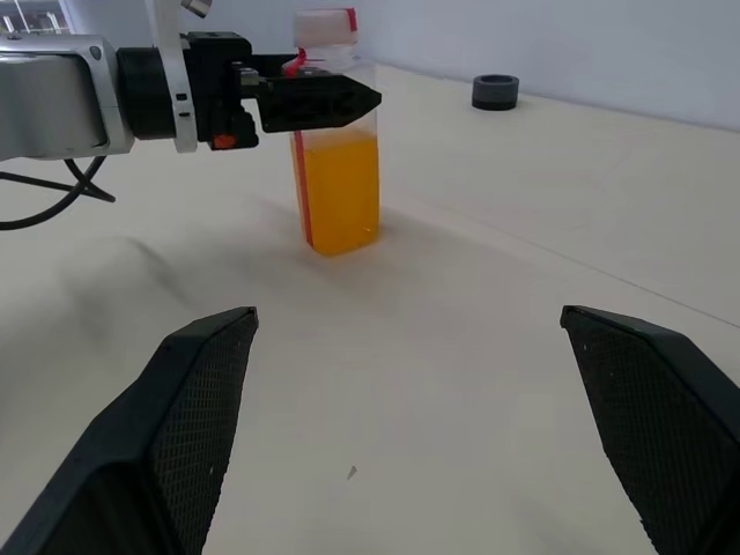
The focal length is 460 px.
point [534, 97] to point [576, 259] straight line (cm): 42.0
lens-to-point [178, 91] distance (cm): 24.4
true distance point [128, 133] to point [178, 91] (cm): 3.8
